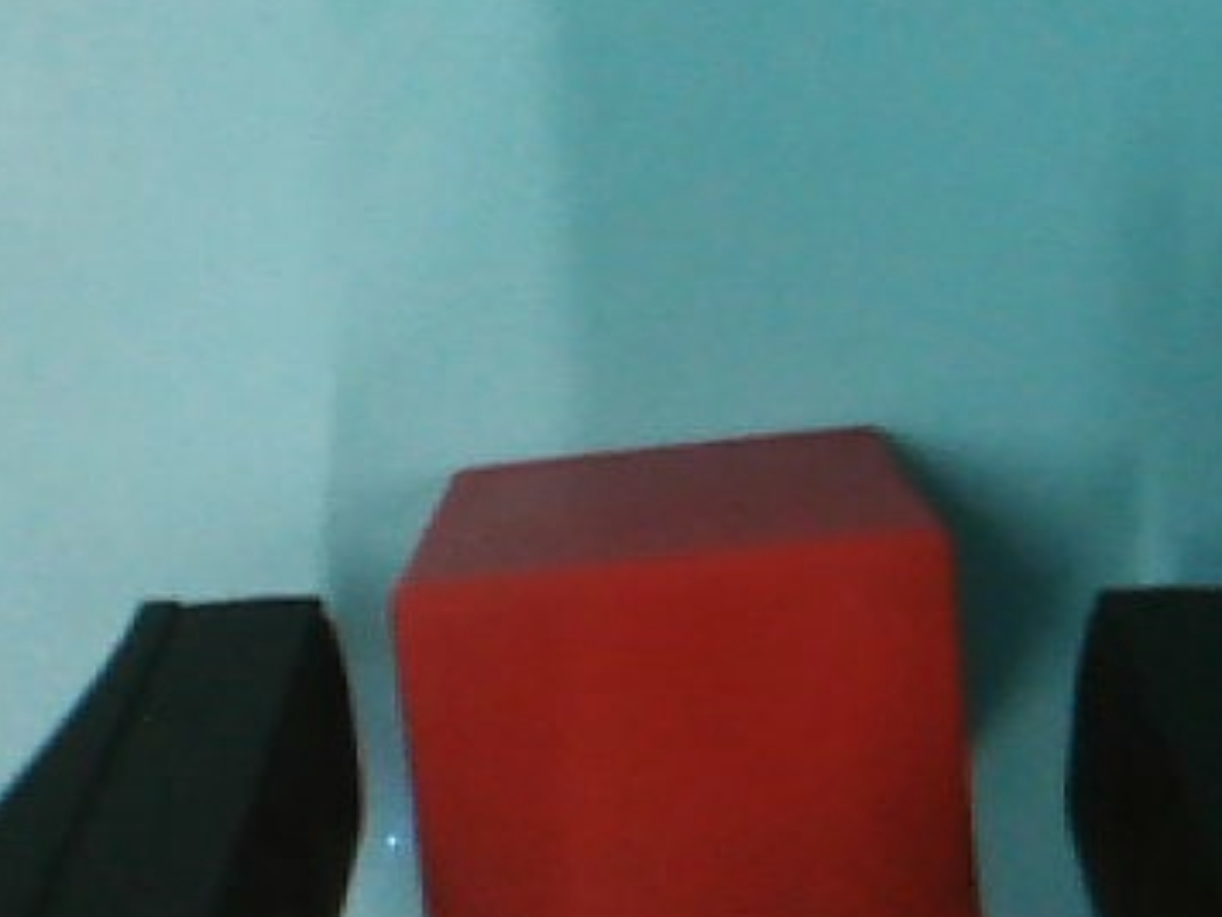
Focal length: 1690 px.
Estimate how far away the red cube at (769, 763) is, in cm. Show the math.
Physical size ≈ 3.5 cm
Edges: (416, 801), (966, 743)
Size in pixels = sqrt((966 - 416)^2 + (801 - 743)^2) = 553 px
Distance from the camera = focal length * physical size / size in pixels = 1690 * 3.5 / 553 = 10.7 cm
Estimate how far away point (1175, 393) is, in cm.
14.1
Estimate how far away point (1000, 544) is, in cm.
14.2
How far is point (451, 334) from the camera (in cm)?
14.0
